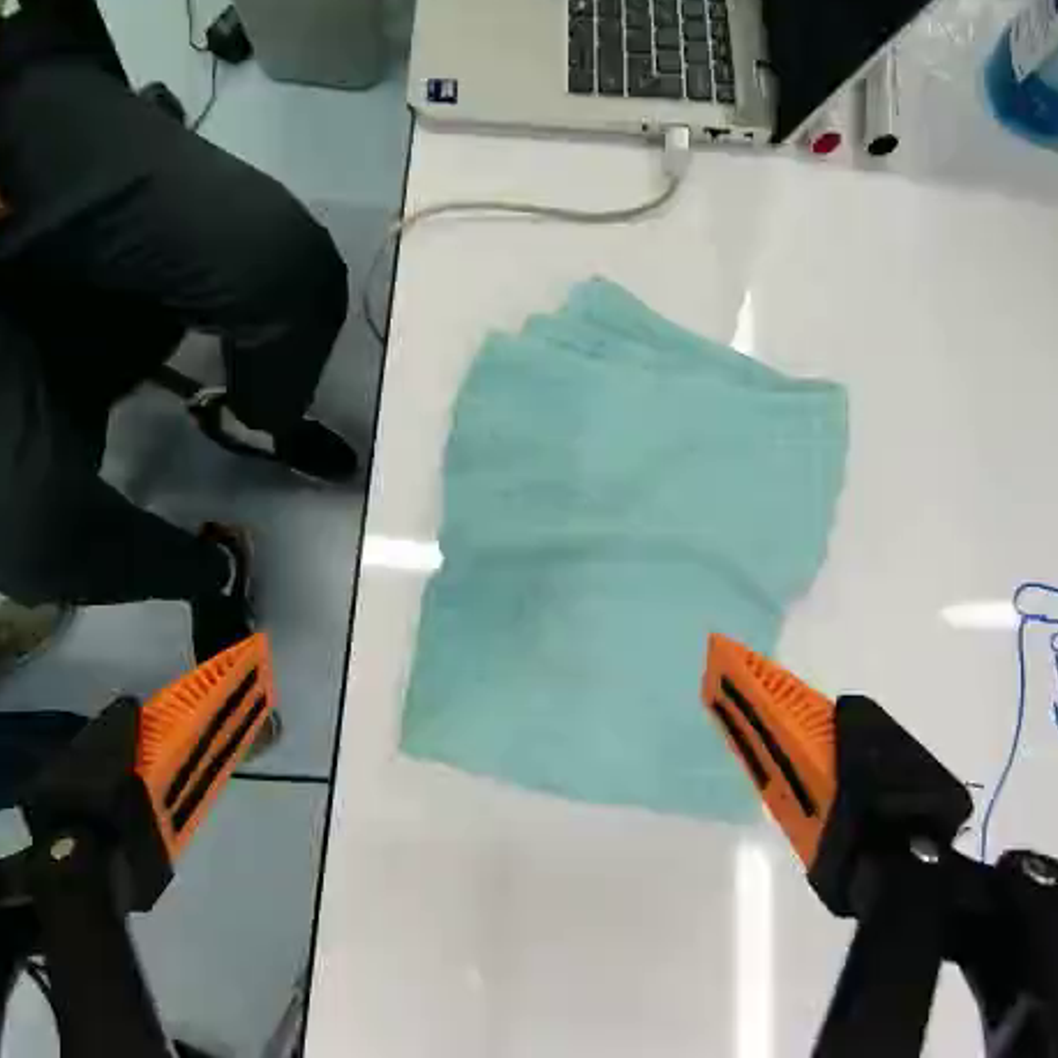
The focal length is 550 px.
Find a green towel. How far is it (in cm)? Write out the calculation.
Pixel: (631, 527)
Edge pixels: (560, 794), (677, 325)
Span in the image = sqrt((677 - 560)^2 + (794 - 325)^2) = 483 px
Real span ≈ 24.0 cm
Depth = focal length * real span / span in the image = 550 * 24.0 / 483 = 27.3 cm
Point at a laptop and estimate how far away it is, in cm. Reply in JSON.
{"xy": [643, 31], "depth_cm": 34.6}
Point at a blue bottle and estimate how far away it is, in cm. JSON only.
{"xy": [1054, 65], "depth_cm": 31.4}
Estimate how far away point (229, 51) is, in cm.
127.1
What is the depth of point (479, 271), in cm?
31.4
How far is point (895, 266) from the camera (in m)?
0.32
